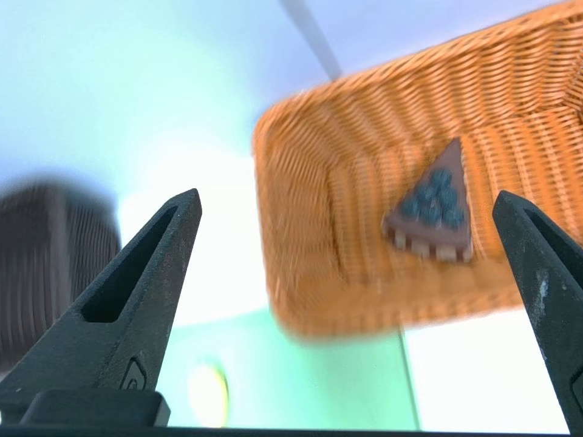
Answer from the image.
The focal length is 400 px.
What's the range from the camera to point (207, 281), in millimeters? approx. 436 mm
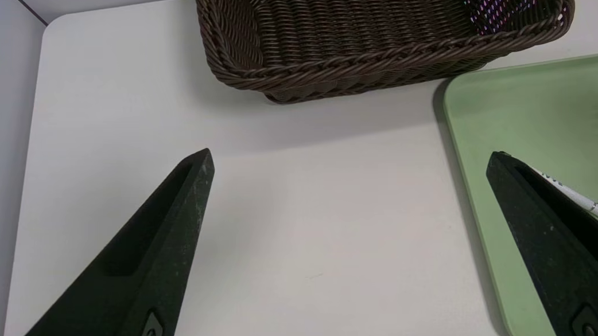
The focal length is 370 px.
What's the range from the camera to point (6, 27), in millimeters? approx. 405 mm
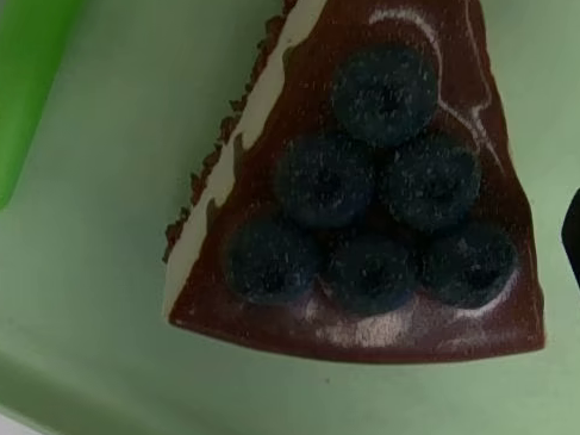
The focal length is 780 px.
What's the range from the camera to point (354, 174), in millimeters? approx. 120 mm
